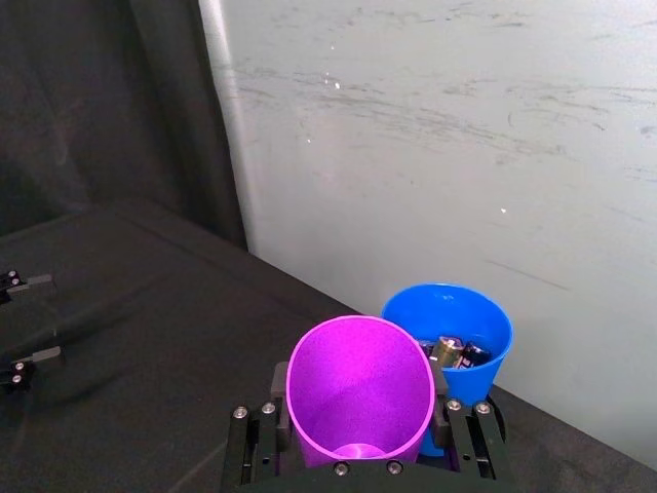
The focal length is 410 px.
Input: How far back from the lens is the surface at x=20, y=310?
Output: 0.497 meters
Input: Of the surface at x=204, y=278 and the surface at x=606, y=52, which sits deeper in the scene?
Output: the surface at x=204, y=278
Input: what is distance of the surface at x=199, y=257 to the camera
Output: 0.583 meters
Input: Is the surface at x=641, y=262 located more distant from the camera compared to the surface at x=403, y=128?
Output: no
Input: Depth estimate for the surface at x=27, y=203, please.
Output: 0.682 meters
Input: dist the surface at x=199, y=257 to the surface at x=27, y=203?
Output: 0.353 meters
